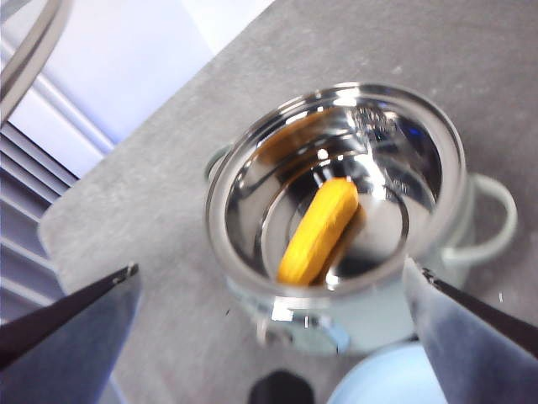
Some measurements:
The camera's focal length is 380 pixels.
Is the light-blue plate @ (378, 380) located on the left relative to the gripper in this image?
No

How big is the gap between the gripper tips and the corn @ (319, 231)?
~23.8 cm

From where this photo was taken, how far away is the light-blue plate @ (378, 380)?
~34.1 cm

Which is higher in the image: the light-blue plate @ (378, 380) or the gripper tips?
The gripper tips

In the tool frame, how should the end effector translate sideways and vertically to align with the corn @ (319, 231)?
Right by 4.4 cm and down by 8.9 cm

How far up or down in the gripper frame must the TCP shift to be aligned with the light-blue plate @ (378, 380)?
Down by 20.1 cm

